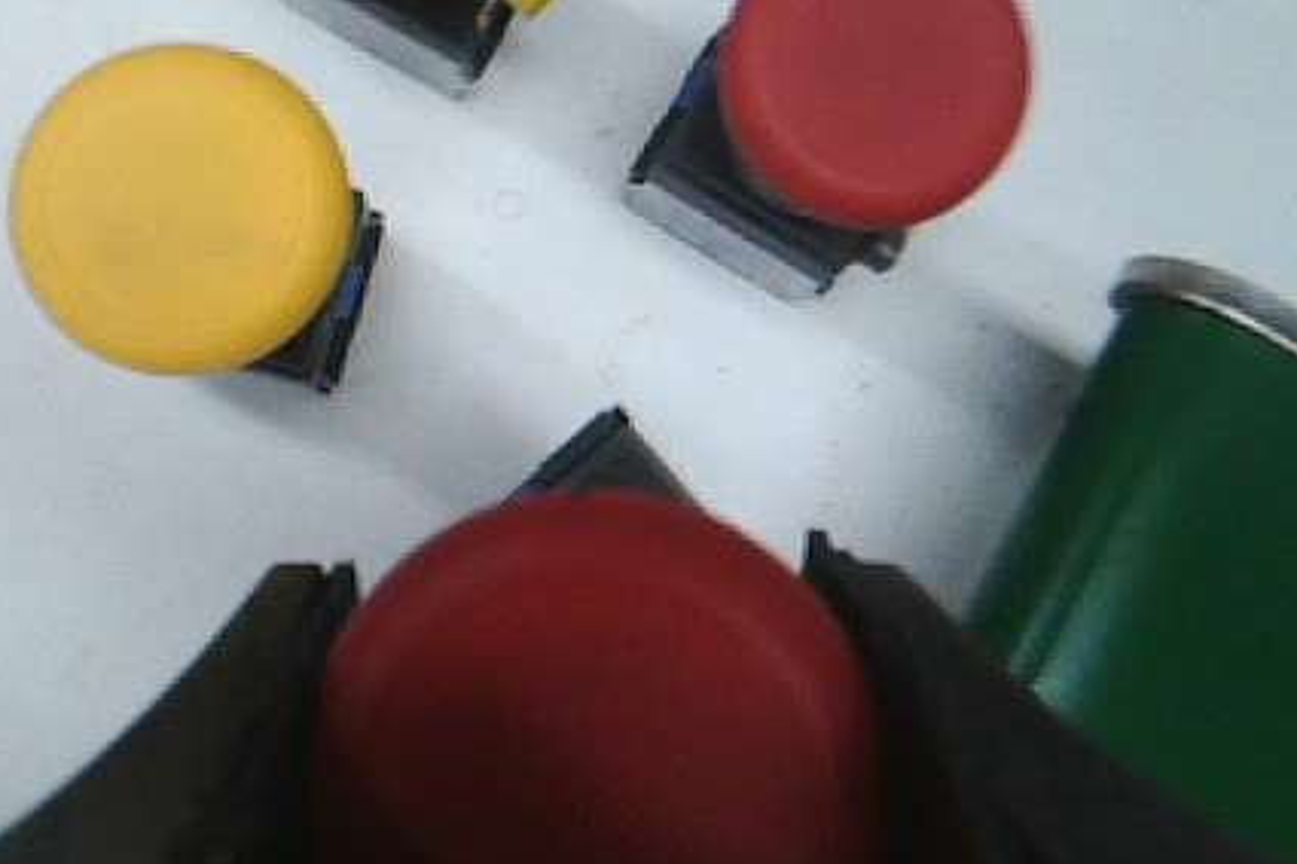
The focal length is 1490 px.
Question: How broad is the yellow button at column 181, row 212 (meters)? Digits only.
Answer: 0.037

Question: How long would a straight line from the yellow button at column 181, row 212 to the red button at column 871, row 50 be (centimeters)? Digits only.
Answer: 8.3

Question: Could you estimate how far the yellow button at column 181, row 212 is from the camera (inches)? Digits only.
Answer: 6.7

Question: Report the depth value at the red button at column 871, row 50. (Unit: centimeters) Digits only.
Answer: 17.9

